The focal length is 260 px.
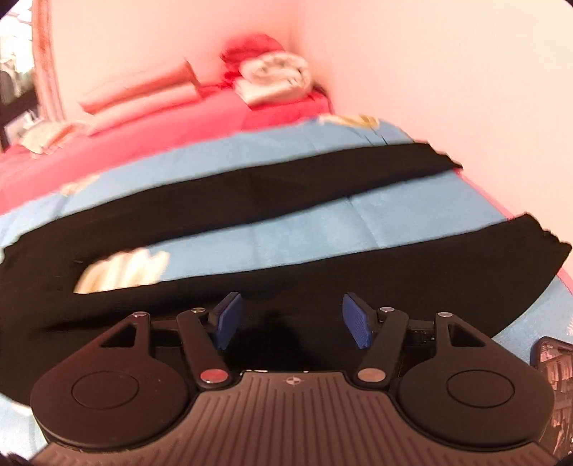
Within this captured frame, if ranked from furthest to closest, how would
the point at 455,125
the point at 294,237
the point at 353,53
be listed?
the point at 353,53 > the point at 455,125 > the point at 294,237

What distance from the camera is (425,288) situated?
7.69 inches

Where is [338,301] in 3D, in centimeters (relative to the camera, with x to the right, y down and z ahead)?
(3.5, 4.8, 18.9)

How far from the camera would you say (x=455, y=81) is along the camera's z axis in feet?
1.221

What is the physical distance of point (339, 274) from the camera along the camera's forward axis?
205 mm

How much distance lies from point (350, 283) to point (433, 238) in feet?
0.355

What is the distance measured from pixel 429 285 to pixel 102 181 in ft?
1.749

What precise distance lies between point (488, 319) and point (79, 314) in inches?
13.61

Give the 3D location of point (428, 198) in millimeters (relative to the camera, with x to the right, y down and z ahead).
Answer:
(170, -44, 299)

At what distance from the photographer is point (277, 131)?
483 mm

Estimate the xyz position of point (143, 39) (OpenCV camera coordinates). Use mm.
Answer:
(-835, -1112, 1067)

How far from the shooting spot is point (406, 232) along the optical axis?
0.841 feet

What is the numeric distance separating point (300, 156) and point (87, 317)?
0.325 metres

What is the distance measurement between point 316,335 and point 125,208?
29.0 cm

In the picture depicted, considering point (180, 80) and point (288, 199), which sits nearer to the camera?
point (288, 199)

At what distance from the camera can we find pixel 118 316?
177 mm

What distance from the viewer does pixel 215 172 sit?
0.343 m

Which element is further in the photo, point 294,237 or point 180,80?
point 180,80

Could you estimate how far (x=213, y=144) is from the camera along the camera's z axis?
463 mm

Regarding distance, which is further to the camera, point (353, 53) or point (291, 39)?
point (291, 39)

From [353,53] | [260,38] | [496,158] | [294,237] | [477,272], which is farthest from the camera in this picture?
[260,38]

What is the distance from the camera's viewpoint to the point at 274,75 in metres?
0.812

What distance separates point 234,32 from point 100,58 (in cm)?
83.1
